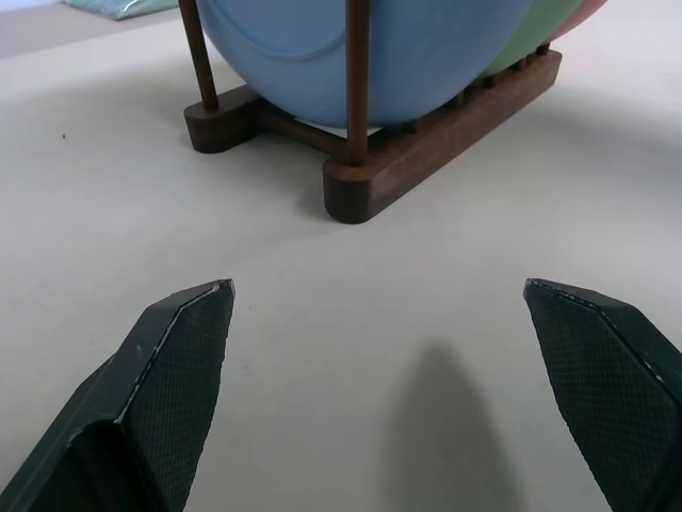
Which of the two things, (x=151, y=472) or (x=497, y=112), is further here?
(x=497, y=112)

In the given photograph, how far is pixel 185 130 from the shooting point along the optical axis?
0.781 feet

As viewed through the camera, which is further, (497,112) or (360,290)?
(497,112)

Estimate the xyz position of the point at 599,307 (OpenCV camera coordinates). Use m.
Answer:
(0.046, 0.009, 0.074)

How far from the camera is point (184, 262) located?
0.504 ft

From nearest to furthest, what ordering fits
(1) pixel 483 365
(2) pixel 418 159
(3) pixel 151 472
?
1. (3) pixel 151 472
2. (1) pixel 483 365
3. (2) pixel 418 159

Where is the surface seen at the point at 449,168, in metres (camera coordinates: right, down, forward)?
(0.053, -0.045, 0.207)

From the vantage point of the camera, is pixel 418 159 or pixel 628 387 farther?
pixel 418 159

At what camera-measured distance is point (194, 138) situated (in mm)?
214

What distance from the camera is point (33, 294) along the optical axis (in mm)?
143

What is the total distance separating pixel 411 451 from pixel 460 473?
1.2 cm

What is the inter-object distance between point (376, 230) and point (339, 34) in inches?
2.84

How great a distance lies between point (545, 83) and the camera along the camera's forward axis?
25.8 cm

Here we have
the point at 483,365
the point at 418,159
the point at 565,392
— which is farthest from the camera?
the point at 418,159

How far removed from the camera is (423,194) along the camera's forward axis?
19.0 centimetres

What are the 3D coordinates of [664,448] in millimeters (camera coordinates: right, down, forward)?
(46, 27, 59)

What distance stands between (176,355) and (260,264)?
86 mm

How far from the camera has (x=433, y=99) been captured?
16.1 cm

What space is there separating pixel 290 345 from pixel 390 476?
46mm

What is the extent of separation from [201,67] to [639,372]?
0.660ft

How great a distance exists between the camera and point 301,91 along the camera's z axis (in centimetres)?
16.8

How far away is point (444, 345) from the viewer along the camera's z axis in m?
0.12
